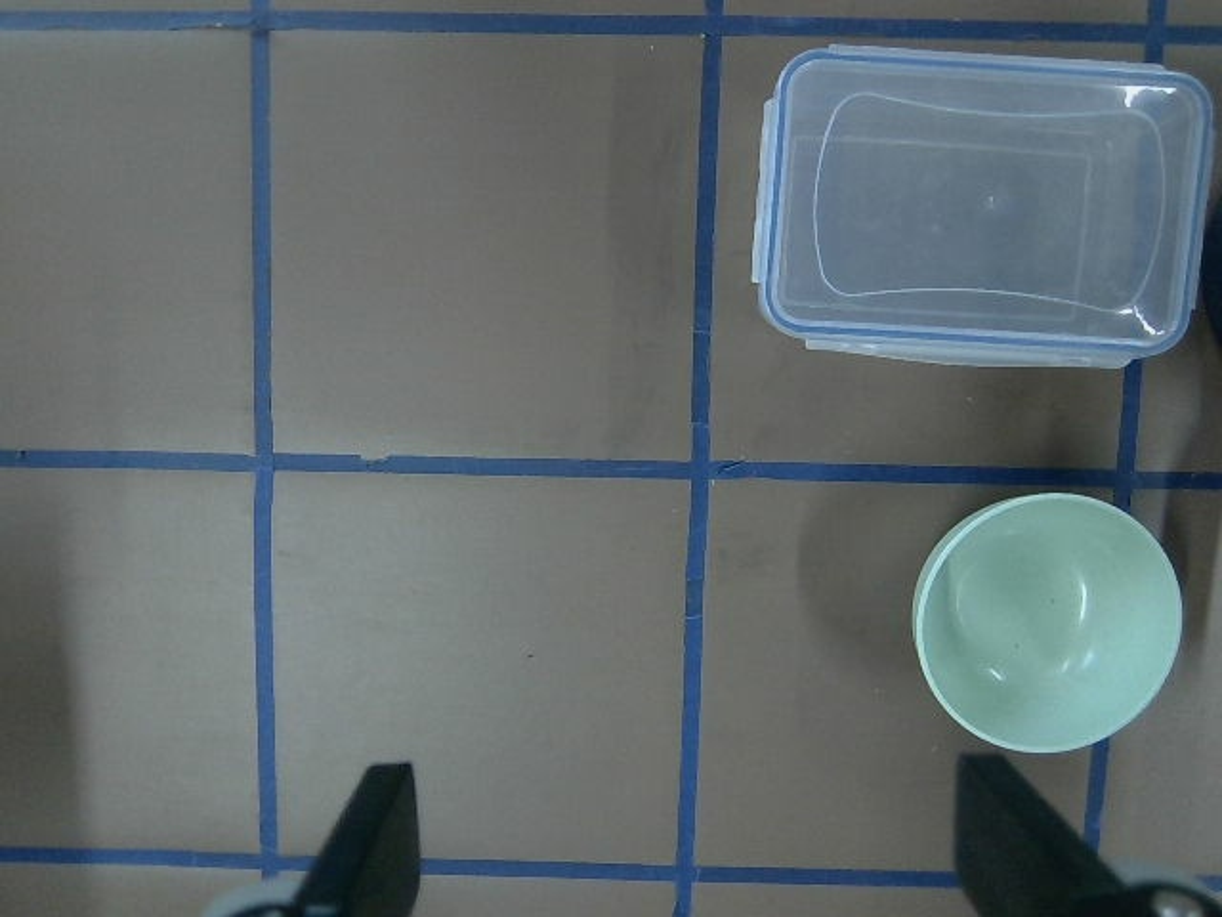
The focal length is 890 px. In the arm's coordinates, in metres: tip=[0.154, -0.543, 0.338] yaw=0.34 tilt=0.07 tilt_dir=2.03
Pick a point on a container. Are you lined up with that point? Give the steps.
Container: at (965, 209)
Where the gripper would land: (644, 537)
Error right in the picture ≈ 0.153 m
Error up in the picture ≈ 0.162 m
Picture right, in the arm's axes = (cos(yaw), sin(yaw)) = (cos(0.34), sin(0.34)) = (0.943, 0.333)
Picture up, in the arm's axes = (-sin(yaw), cos(yaw)) = (-0.333, 0.943)
Move = error right × picture right + error up × picture up = 0.153 × (0.943, 0.333) + 0.162 × (-0.333, 0.943) = (0.090, 0.204) m
New position = tip + move = (0.154, -0.543) + (0.090, 0.204) = (0.244, -0.339) m
Length of the move = √(0.090² + 0.204²) = 0.223 m
Lined up (within 0.02 m)? 0.223 ≥ 0.02, so no
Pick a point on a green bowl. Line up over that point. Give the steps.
Green bowl: at (1045, 602)
Where the gripper would land: (644, 537)
Error right in the picture ≈ 0.224 m
Error up in the picture ≈ -0.040 m
Picture right, in the arm's axes = (cos(yaw), sin(yaw)) = (cos(0.34), sin(0.34)) = (0.943, 0.333)
Picture up, in the arm's axes = (-sin(yaw), cos(yaw)) = (-0.333, 0.943)
Move = error right × picture right + error up × picture up = 0.224 × (0.943, 0.333) + (-0.040) × (-0.333, 0.943) = (0.225, 0.037) m
New position = tip + move = (0.154, -0.543) + (0.225, 0.037) = (0.379, -0.506) m
Length of the move = √(0.225² + 0.037²) = 0.228 m
Lined up already (within 0.02 m)? 0.228 ≥ 0.02, so no
